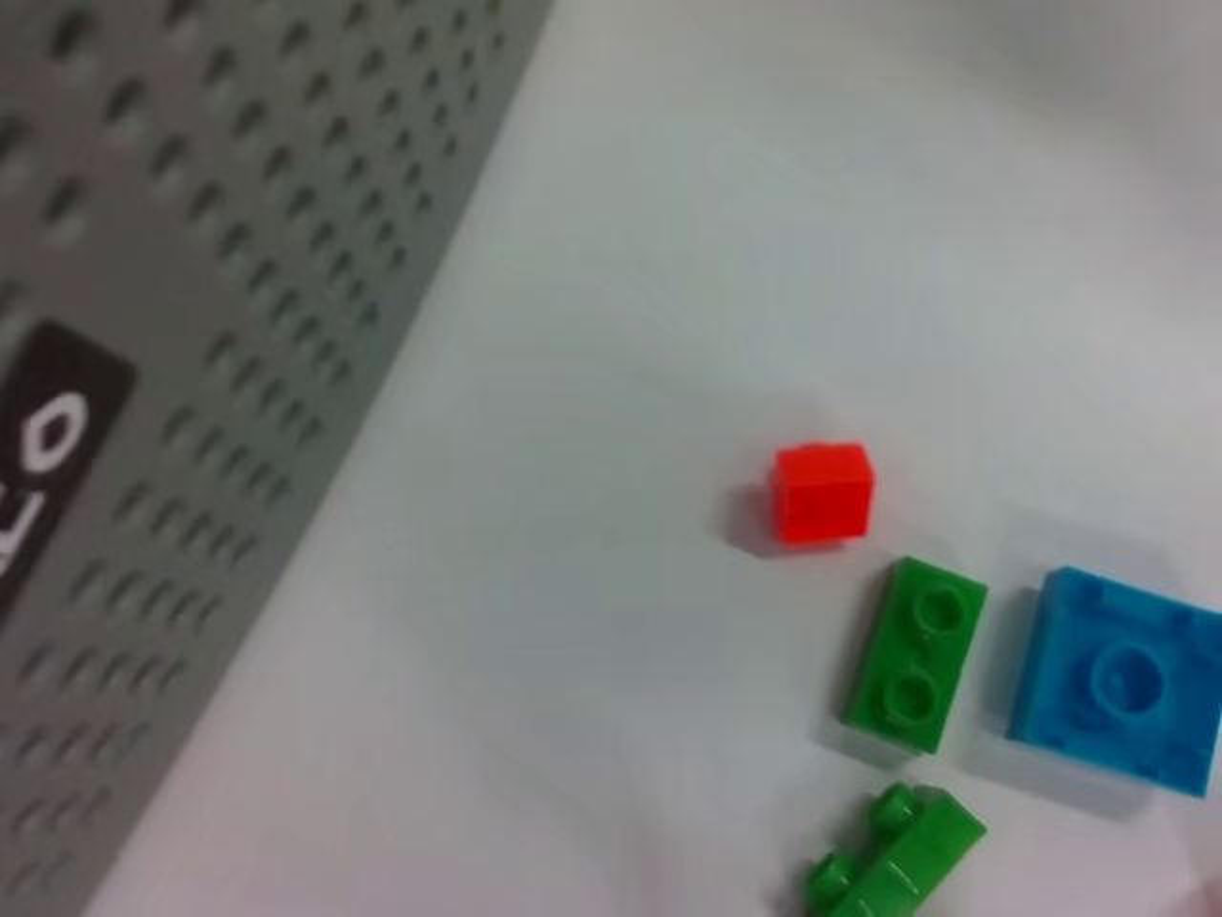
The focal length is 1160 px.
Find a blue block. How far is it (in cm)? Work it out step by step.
Position in the image: (1121, 669)
Opposite edges: (1100, 764), (1153, 595)
Span in the image = sqrt((1153 - 1100)**2 + (764 - 595)**2) = 177 px
Actual span ~ 3.1 cm
Depth = focal length * actual span / span in the image = 1160 * 3.1 / 177 = 20.3 cm
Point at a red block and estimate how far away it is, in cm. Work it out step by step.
Position in the image: (821, 478)
Opposite edges: (822, 444), (822, 543)
Span in the image = 543 - 444 = 99 px
Actual span ~ 1.8 cm
Depth = focal length * actual span / span in the image = 1160 * 1.8 / 99 = 21.1 cm
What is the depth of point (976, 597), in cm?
20.4
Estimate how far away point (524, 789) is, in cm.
20.6
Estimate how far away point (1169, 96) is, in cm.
23.2
